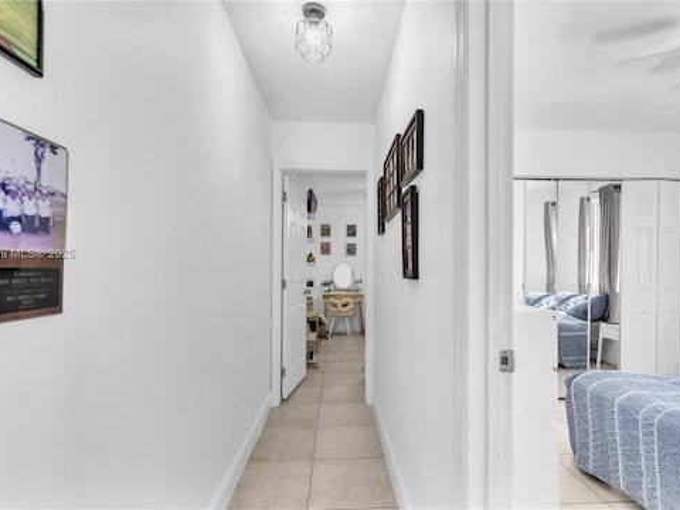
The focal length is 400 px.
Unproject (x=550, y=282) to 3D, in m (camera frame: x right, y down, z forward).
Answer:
(2.12, 0.28, 3.99)

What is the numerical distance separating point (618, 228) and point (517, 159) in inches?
46.2

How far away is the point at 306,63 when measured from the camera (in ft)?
8.55

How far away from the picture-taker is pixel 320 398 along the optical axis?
3656mm

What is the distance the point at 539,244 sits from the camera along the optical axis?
13.1 ft

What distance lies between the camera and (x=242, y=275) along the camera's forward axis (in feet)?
8.13

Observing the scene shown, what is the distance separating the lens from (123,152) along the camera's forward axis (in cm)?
109

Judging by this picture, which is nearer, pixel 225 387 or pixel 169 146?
pixel 169 146

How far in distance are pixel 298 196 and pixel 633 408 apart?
3.33 metres

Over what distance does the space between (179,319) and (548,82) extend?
2873 mm

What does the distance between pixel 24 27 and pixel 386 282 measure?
2373 mm

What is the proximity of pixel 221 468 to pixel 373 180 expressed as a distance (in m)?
2.53

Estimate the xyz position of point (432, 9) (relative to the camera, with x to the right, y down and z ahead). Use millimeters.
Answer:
(343, -906, 1468)

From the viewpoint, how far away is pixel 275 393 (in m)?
3.50

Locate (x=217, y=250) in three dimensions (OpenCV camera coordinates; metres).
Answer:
(-0.59, -0.02, 1.95)

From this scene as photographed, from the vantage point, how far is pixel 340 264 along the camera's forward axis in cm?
741

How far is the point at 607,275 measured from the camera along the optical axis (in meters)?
3.88

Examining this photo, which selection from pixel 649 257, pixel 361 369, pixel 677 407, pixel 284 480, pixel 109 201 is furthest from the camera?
pixel 361 369

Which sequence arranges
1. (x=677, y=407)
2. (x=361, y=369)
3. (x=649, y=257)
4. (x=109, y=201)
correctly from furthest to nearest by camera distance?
(x=361, y=369) > (x=649, y=257) > (x=677, y=407) > (x=109, y=201)

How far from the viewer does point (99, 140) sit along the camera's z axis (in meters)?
0.98

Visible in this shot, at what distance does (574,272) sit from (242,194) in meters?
3.37

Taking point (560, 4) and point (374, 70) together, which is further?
point (374, 70)

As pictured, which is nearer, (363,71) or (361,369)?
(363,71)
